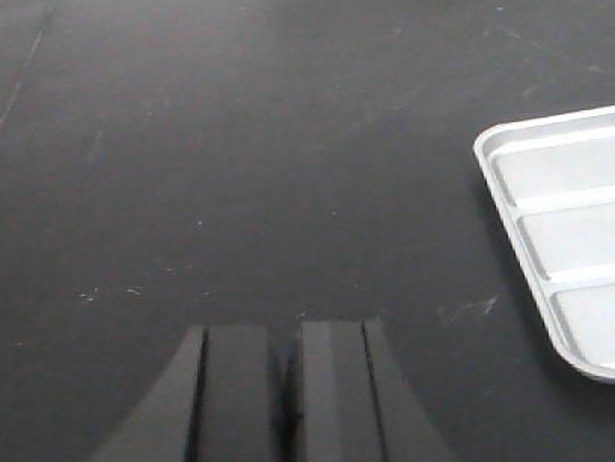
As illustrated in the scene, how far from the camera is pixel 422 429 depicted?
0.088 meters

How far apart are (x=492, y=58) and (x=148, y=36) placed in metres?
0.248

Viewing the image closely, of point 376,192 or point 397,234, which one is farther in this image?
point 376,192

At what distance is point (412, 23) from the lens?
1.542 feet

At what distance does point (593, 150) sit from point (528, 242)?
0.067m

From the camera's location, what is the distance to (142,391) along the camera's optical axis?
0.944 ft

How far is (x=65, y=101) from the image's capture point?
476 millimetres

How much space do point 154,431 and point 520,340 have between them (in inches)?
8.31

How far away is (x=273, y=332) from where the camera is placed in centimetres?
29.7

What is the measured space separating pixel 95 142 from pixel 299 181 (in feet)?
0.452

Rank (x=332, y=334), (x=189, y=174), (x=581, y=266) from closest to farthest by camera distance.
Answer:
(x=332, y=334)
(x=581, y=266)
(x=189, y=174)

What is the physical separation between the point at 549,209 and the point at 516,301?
2.15 inches

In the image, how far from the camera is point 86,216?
0.376m

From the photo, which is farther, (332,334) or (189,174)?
(189,174)

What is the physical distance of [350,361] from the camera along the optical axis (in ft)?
0.331

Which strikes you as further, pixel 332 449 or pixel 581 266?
pixel 581 266

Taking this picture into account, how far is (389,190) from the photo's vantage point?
35.0cm

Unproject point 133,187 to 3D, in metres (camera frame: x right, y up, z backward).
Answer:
(-0.091, 0.023, -0.388)

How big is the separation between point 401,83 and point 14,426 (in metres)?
0.263

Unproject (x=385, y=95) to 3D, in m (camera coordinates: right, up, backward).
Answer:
(0.044, 0.075, -0.413)

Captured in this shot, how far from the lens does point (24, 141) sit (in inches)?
17.61

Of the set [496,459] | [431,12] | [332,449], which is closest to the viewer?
[332,449]

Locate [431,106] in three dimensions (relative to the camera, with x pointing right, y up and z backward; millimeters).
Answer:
(66, 66, -395)
